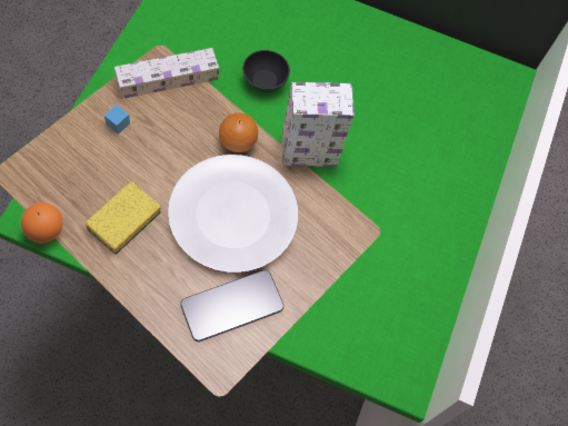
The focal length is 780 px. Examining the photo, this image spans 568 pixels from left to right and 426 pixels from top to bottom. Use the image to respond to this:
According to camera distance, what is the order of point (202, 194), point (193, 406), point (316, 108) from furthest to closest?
1. point (193, 406)
2. point (202, 194)
3. point (316, 108)

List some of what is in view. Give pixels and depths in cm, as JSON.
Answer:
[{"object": "plate", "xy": [232, 213], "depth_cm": 136.1}, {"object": "bowl", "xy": [266, 70], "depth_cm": 149.9}, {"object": "box", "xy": [167, 72], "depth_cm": 143.0}]

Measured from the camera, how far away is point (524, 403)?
220.9 centimetres

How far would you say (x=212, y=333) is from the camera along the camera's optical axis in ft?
4.14

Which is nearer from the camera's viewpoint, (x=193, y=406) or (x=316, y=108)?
(x=316, y=108)

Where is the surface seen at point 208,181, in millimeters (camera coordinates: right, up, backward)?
(-134, 55, -1378)

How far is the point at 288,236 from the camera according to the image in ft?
4.40

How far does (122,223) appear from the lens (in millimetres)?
1308

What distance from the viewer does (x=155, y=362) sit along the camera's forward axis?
7.059ft

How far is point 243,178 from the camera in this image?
1.39 meters

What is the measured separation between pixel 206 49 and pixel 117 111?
21.0 cm

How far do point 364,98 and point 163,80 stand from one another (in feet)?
1.25

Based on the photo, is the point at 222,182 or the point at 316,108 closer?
the point at 316,108

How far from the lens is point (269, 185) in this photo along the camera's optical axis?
4.543 feet

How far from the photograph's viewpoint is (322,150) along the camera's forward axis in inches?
54.03

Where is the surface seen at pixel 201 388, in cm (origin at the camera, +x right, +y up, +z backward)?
(-22.5, -48.0, -213.4)

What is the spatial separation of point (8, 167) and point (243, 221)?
426 mm

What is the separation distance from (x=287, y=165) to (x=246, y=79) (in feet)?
0.59
